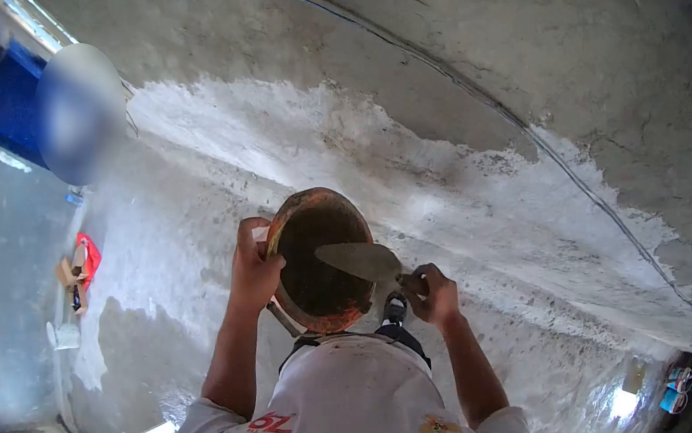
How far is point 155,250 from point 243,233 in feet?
5.196

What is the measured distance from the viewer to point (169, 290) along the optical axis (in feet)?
4.750

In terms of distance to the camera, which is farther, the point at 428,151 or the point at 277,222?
the point at 428,151

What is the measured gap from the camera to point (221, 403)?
1.112 feet

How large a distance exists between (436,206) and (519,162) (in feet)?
1.272

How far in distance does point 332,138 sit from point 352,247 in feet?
0.931

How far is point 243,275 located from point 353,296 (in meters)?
0.276

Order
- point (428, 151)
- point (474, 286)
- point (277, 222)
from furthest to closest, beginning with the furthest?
point (474, 286) > point (428, 151) > point (277, 222)

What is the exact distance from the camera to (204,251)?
1517 mm

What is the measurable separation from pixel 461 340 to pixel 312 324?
0.286 meters

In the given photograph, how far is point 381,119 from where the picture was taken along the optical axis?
0.478 metres

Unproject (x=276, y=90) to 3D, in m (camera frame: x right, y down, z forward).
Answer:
(-0.149, -0.270, 0.533)

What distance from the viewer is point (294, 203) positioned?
479 mm

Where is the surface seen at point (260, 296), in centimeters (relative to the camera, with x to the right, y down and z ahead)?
(-12.7, 11.9, 38.1)

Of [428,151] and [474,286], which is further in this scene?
[474,286]

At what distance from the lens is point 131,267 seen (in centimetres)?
145.5

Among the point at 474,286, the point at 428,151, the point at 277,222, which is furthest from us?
the point at 474,286

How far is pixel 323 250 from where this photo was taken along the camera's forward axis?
1.629 ft

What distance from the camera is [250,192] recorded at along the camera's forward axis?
1.574 meters

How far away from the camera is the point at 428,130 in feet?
1.475

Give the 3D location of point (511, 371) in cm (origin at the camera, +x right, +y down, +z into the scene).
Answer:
(97.7, 90.8, 119.9)

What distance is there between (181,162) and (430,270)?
70.10 inches
